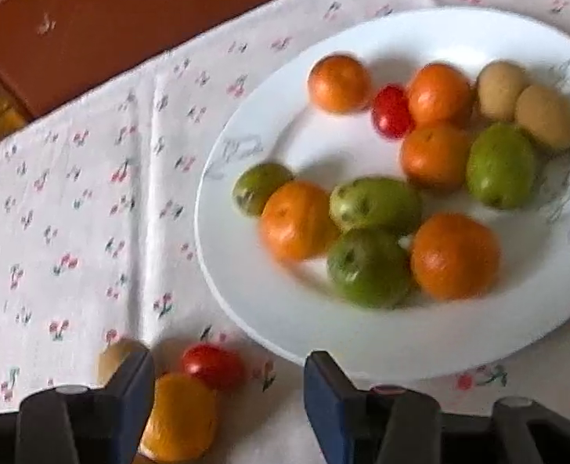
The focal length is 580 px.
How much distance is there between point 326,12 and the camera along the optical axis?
1.167ft

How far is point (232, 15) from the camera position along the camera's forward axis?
1.253 feet

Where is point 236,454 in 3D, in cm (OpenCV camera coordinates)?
(-1.7, 8.5, 21.0)

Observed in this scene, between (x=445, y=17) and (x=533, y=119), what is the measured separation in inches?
4.01

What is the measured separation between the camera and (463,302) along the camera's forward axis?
0.202 m

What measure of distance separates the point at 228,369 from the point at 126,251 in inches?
4.31

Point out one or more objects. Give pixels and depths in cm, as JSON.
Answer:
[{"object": "orange mandarin", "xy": [181, 418], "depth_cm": 20.2}, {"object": "red cherry tomato", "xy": [212, 365], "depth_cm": 22.2}]

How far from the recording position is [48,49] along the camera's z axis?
0.378 m

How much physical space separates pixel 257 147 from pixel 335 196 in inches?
3.13

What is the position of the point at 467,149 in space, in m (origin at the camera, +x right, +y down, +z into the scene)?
(0.074, -0.033, 0.225)

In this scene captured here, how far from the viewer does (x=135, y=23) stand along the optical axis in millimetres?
376

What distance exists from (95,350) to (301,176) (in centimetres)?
13.0

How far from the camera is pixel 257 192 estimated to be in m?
0.251

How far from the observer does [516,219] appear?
218mm

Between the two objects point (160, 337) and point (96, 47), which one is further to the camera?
point (96, 47)

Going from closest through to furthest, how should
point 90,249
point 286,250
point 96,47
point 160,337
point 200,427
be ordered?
point 200,427, point 286,250, point 160,337, point 90,249, point 96,47

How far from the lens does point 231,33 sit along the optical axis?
0.379 m

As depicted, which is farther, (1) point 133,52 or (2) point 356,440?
(1) point 133,52
